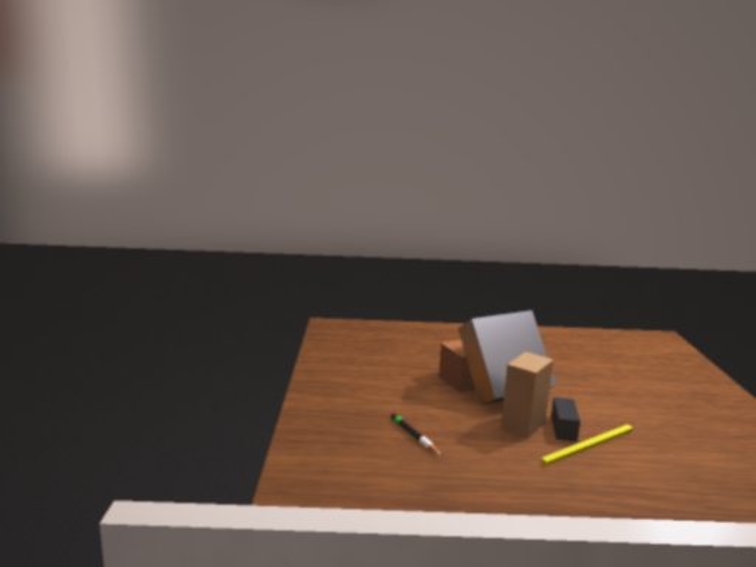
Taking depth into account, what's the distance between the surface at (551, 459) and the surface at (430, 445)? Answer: 16 cm
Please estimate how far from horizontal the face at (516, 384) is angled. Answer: 90°
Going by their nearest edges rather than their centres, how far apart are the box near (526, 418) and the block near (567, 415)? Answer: 1 cm
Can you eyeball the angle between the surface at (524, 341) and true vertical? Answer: 38°
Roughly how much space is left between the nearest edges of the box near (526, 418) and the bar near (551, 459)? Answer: 5 cm
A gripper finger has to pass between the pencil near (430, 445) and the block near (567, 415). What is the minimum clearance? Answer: 18 cm
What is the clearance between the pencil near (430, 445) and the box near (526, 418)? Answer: 12 cm
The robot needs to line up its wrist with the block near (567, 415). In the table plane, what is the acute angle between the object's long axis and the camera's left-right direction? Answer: 82°
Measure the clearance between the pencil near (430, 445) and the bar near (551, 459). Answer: 13 cm
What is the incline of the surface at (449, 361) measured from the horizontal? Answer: 89°
